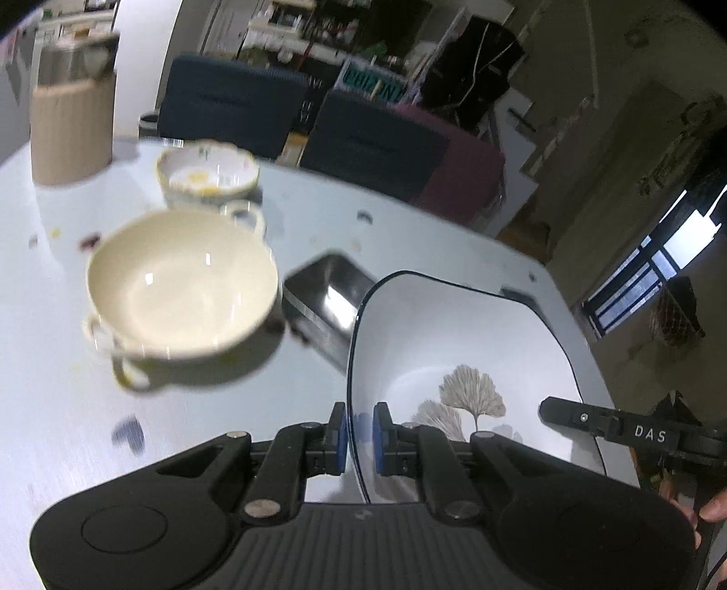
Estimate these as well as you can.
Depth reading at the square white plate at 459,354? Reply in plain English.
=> About 22.4cm from the camera.
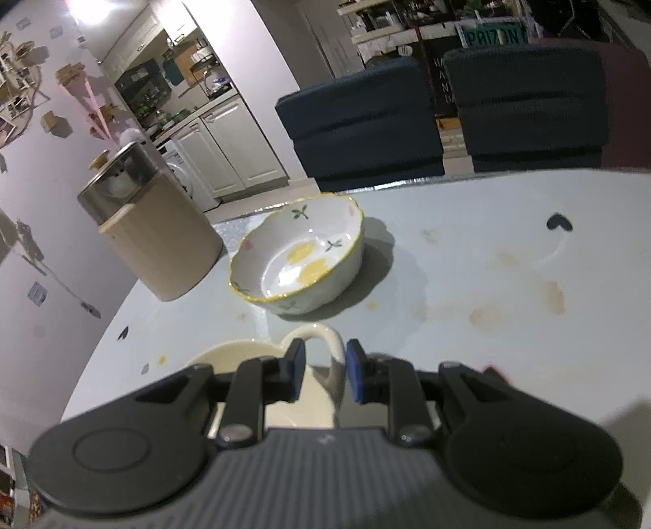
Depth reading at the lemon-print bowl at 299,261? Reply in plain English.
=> About 37.9cm from the camera.
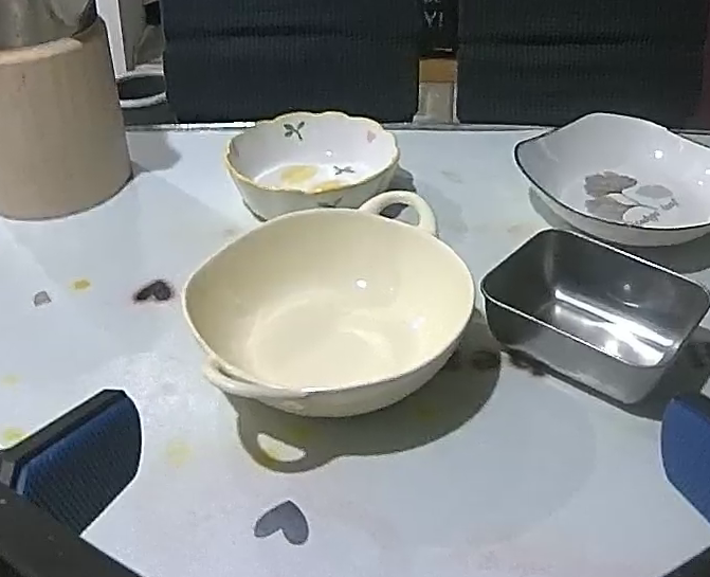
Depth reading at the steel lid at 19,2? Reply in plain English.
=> About 58.7cm from the camera.
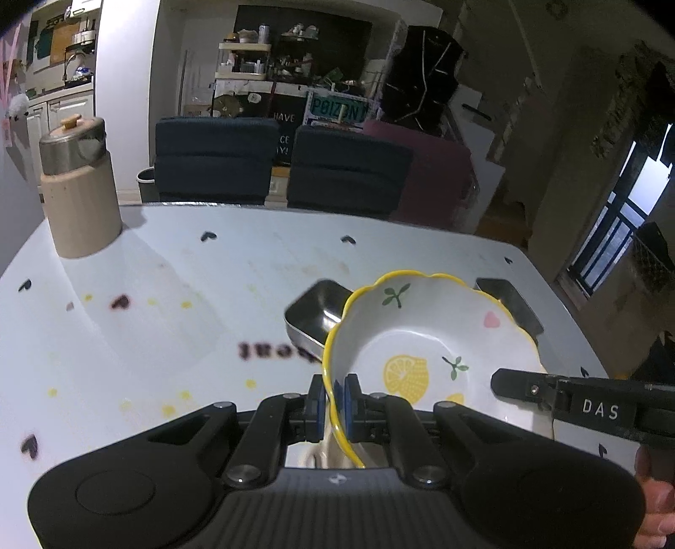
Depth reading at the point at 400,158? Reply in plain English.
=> About 96.2cm from the camera.
